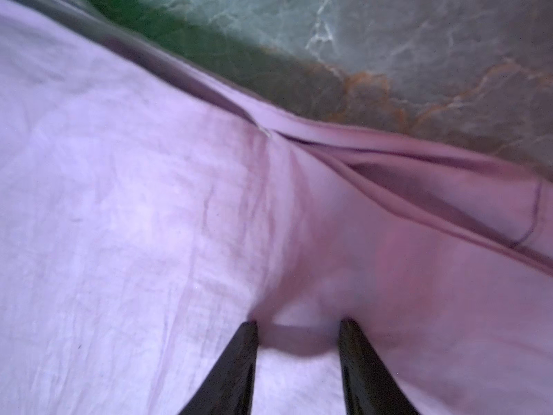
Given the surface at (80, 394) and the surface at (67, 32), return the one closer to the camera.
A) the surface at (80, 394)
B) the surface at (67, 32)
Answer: B) the surface at (67, 32)
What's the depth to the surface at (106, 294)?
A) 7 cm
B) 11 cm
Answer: B) 11 cm
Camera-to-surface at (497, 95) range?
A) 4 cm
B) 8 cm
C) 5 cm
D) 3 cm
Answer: B) 8 cm
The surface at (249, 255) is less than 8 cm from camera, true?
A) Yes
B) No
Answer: B) No
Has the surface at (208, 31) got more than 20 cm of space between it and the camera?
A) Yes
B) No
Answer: B) No
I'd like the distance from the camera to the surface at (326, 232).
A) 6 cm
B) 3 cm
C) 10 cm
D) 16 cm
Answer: C) 10 cm
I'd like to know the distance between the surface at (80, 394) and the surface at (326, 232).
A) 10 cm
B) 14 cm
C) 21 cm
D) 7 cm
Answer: B) 14 cm
